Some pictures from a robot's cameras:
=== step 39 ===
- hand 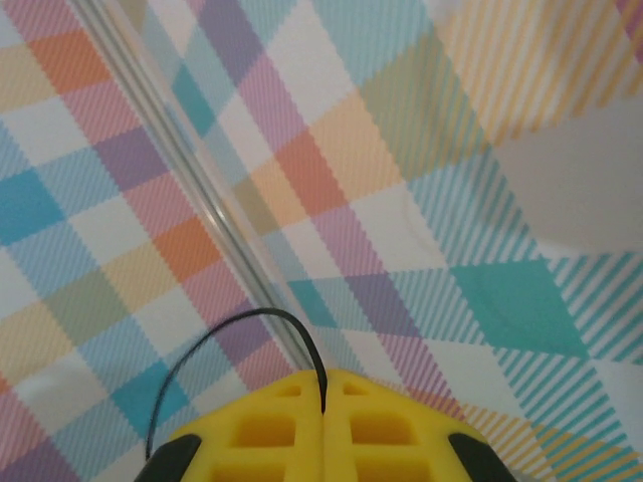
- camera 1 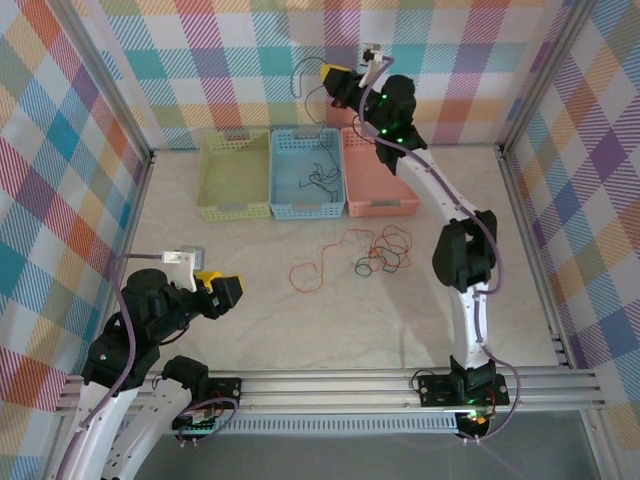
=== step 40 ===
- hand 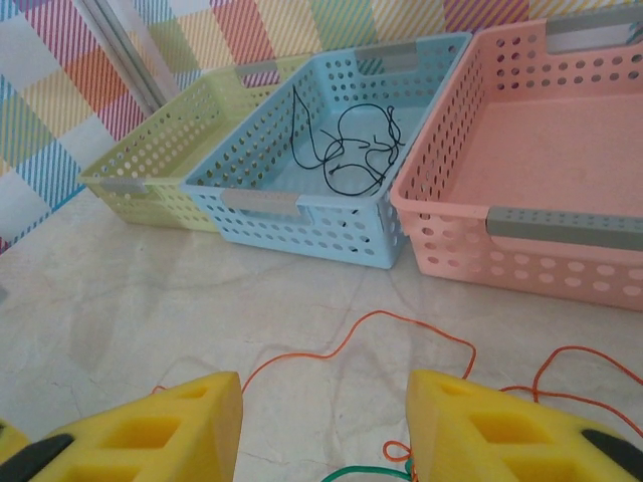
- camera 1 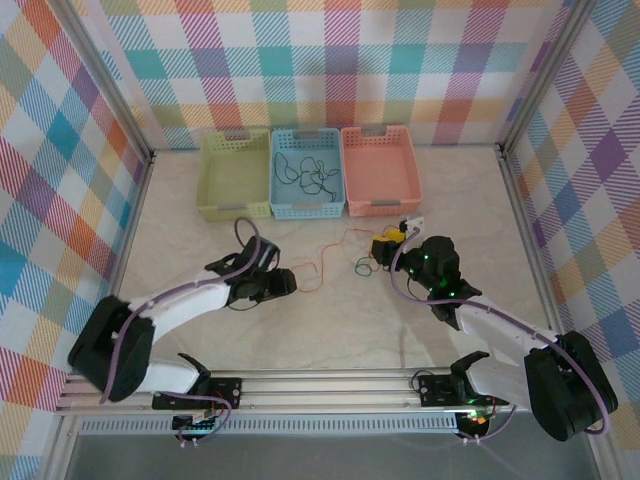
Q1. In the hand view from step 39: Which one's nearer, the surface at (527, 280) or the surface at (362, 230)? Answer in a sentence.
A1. The surface at (527, 280) is closest.

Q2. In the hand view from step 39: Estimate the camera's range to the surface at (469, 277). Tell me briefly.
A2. Depth: 34.3 cm.

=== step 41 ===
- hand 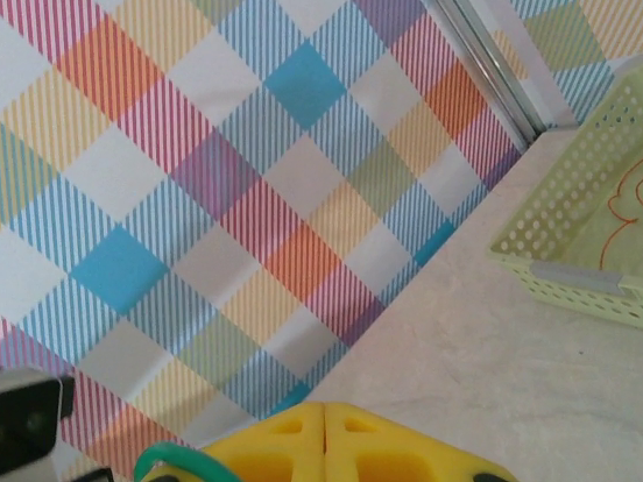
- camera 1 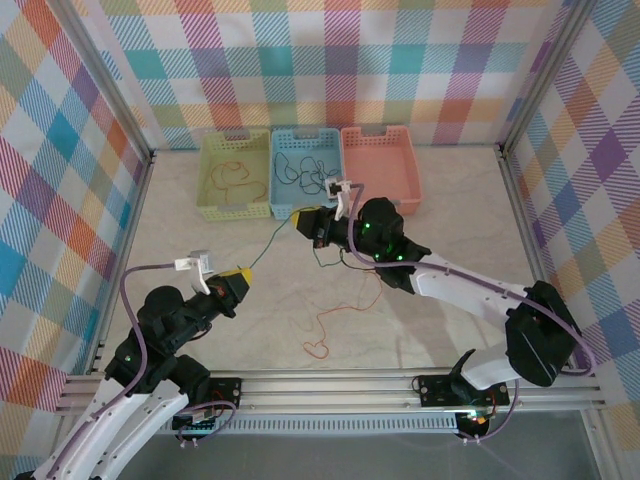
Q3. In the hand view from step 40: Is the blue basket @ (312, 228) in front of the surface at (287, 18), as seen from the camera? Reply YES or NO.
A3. YES

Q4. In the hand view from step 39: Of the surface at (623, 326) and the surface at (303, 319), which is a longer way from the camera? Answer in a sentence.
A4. The surface at (303, 319) sits farther back.

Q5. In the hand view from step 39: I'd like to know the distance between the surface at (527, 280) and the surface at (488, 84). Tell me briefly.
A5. 14.9 cm

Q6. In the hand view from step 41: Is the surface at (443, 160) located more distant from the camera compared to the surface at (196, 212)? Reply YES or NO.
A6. YES

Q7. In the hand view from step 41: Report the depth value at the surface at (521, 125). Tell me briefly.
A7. 75.6 cm or so.

